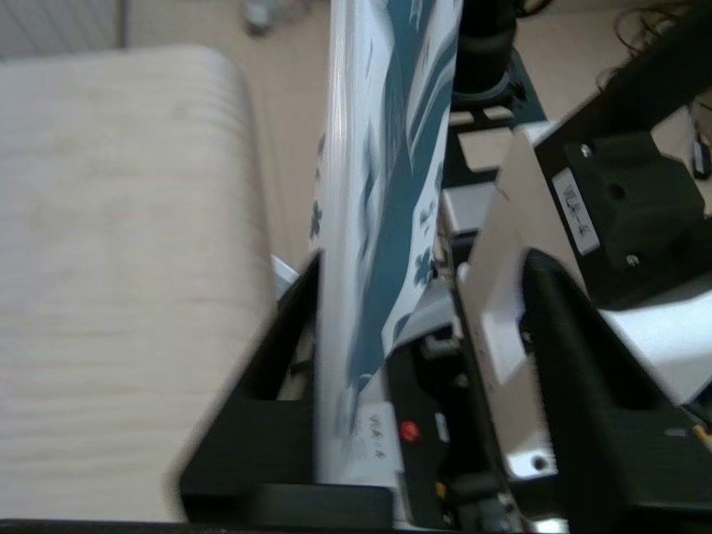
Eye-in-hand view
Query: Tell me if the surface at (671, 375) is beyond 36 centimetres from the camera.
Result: No
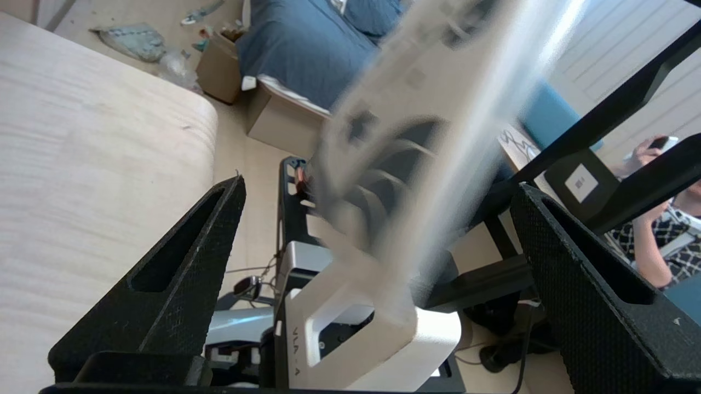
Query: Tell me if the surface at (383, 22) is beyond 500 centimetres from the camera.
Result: No
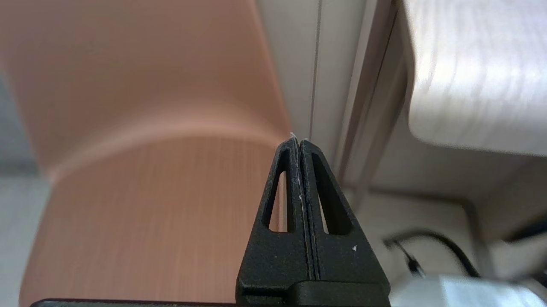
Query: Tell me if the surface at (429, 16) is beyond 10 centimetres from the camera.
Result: Yes
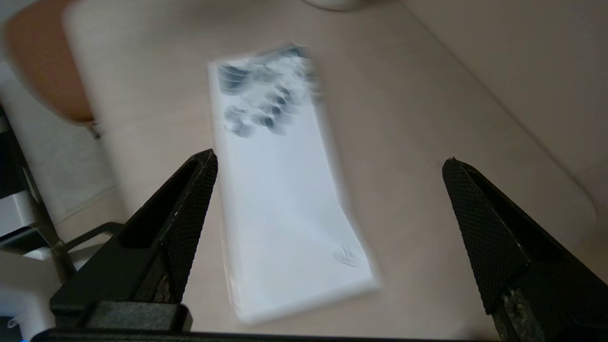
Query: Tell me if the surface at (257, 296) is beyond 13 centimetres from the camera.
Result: Yes
